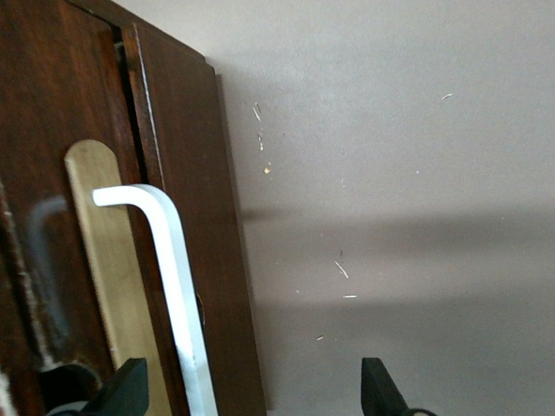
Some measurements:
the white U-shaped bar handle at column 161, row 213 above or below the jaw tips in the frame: Above
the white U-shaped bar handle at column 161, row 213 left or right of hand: Left
